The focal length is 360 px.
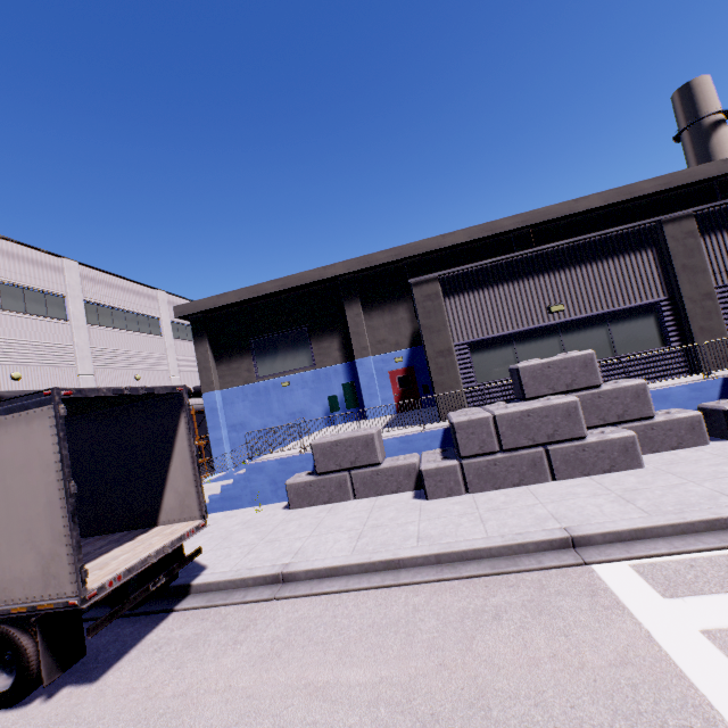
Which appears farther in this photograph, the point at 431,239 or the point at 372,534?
the point at 431,239

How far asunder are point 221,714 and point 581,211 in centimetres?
2301

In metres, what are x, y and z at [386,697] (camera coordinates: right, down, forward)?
(0.23, 3.49, 3.81)

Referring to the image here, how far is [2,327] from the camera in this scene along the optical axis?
18.7m

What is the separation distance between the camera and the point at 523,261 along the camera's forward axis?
12383 millimetres

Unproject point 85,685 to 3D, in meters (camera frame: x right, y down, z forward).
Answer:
(-3.82, 4.42, 5.00)

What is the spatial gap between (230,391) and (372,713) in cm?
2127

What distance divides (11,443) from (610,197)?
79.6 feet

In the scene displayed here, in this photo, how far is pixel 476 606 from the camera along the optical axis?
4977mm

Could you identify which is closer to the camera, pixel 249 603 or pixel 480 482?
pixel 249 603

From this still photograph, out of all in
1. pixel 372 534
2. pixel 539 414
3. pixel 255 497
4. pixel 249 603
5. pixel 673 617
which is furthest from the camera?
pixel 255 497

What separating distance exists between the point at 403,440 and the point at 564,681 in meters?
7.64

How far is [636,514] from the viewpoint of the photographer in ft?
20.0

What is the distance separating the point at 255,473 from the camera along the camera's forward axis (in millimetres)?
11930

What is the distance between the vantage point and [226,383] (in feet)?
75.9

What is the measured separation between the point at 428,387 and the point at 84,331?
21684mm

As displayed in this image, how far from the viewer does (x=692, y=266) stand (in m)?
11.3

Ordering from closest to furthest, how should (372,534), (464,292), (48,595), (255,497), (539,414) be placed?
(48,595) < (372,534) < (539,414) < (255,497) < (464,292)

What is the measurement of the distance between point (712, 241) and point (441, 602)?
13682 millimetres

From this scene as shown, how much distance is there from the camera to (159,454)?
24.8 ft

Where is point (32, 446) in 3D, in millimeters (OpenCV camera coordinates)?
(-4469, 1112, 4906)

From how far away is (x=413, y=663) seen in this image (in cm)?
420

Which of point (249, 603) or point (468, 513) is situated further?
point (468, 513)
